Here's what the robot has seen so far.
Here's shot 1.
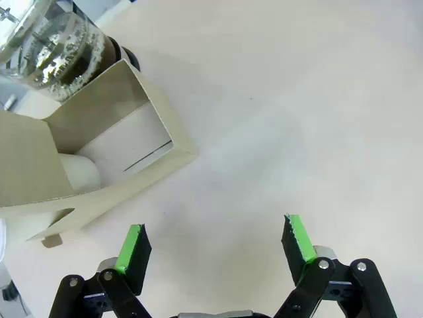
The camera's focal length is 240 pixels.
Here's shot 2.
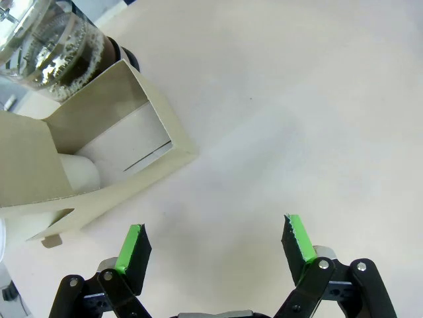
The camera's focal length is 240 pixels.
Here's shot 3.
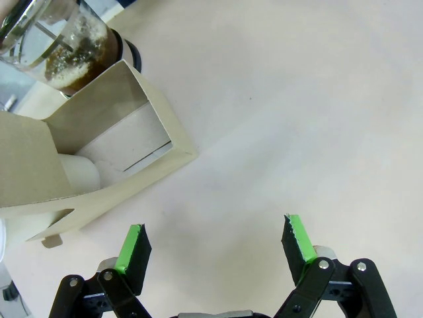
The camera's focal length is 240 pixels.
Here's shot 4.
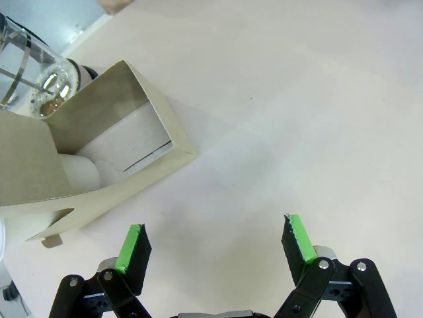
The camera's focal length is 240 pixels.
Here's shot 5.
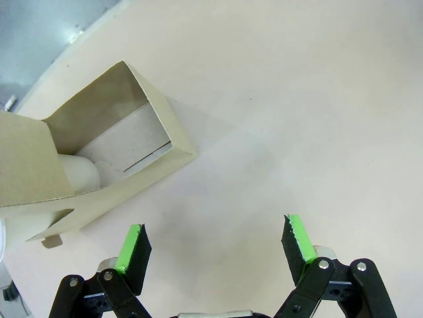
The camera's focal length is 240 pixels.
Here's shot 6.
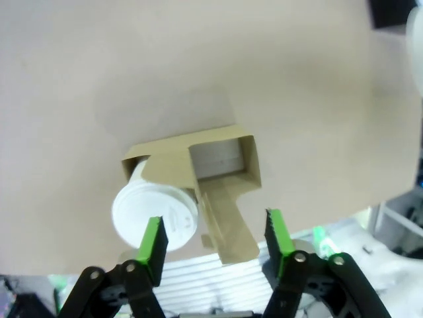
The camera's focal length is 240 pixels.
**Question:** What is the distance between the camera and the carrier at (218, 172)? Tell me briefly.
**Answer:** The carrier at (218, 172) sits 41.3 cm from the camera.

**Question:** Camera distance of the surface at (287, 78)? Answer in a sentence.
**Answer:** In this image, the depth of the surface at (287, 78) is roughly 38.6 cm.

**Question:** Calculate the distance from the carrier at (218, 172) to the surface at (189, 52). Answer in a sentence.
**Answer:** The direct distance between the carrier at (218, 172) and the surface at (189, 52) works out to 20.5 cm.

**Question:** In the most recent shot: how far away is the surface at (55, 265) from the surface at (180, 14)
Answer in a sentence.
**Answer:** The surface at (180, 14) and the surface at (55, 265) are 55.3 cm apart.

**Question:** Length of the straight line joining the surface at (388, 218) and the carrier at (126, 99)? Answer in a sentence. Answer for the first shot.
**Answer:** The real-world distance between the surface at (388, 218) and the carrier at (126, 99) is approximately 31.0 cm.

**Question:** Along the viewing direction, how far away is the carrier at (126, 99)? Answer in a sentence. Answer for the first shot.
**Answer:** The carrier at (126, 99) has a depth from the camera of 22.9 cm.

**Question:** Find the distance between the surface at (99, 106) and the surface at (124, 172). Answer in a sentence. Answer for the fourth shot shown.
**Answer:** Going straight from the surface at (99, 106) to the surface at (124, 172) covers 8.0 cm.

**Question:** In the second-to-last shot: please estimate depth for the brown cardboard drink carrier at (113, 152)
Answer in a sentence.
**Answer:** The z-distance from the camera to the brown cardboard drink carrier at (113, 152) is 25.8 cm.

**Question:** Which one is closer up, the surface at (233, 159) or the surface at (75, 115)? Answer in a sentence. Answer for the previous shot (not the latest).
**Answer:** Checking the surface at (233, 159) against the surface at (75, 115), the one with less depth is the surface at (75, 115).

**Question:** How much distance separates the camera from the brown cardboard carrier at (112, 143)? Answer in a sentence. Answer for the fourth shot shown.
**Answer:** The brown cardboard carrier at (112, 143) has a depth from the camera of 25.9 cm.

